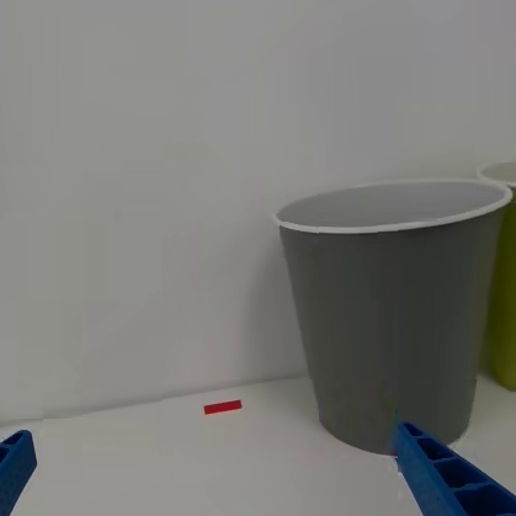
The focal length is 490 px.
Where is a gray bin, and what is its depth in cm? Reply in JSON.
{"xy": [386, 302], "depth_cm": 39.0}
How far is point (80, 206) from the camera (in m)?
0.538
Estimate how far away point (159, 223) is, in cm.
55.0
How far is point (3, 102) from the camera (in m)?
0.496
